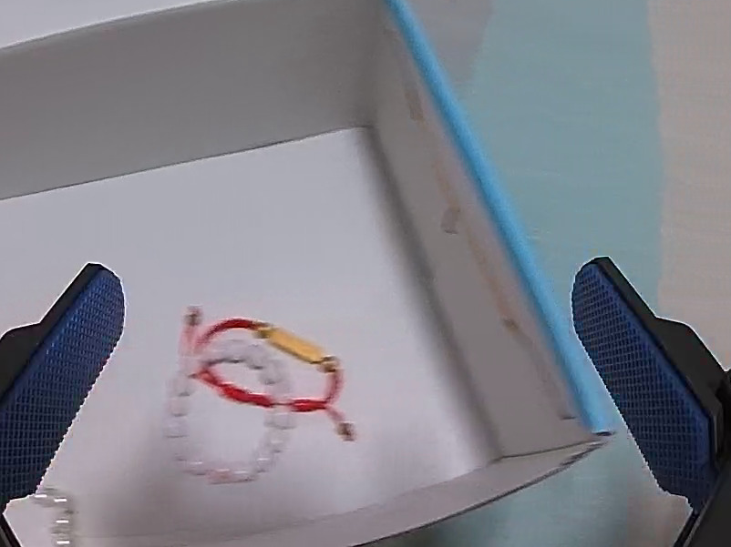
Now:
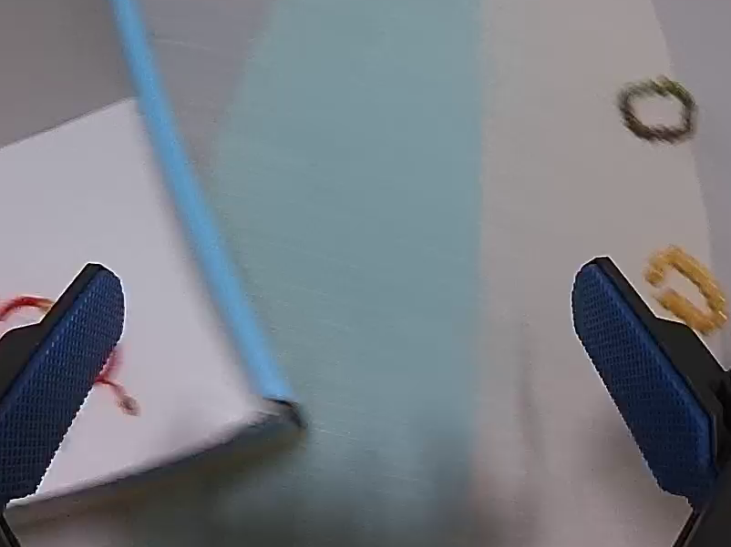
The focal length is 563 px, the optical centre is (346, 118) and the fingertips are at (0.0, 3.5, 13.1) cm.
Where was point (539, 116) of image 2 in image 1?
[702, 196]
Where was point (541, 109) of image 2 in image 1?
[704, 189]
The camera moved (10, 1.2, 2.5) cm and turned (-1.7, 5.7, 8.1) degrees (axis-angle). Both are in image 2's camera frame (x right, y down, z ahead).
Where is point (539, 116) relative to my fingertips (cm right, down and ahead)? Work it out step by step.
Same point in image 1: (702, 196)
Lens distortion: too large to triangulate
Depth by eye ≈ 33.6 cm
Right of the camera ≈ 12.0 cm
Down from the camera ≈ -0.1 cm
From the fingertips = (right, down, depth) - fingertips = (12.0, -0.1, 33.6) - (0.0, 3.5, 13.1) = (12.0, -3.6, 20.5) cm
Between the fingers? no
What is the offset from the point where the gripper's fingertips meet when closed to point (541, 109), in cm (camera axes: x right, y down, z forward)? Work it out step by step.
Same point in image 1: (704, 189)
Lens distortion: too large to triangulate
Depth by eye ≈ 33.9 cm
Right of the camera ≈ 12.3 cm
Down from the camera ≈ -0.6 cm
From the fingertips = (right, down, depth) - fingertips = (12.3, -0.6, 33.9) - (0.0, 3.5, 13.1) = (12.3, -4.1, 20.8) cm
Between the fingers? no
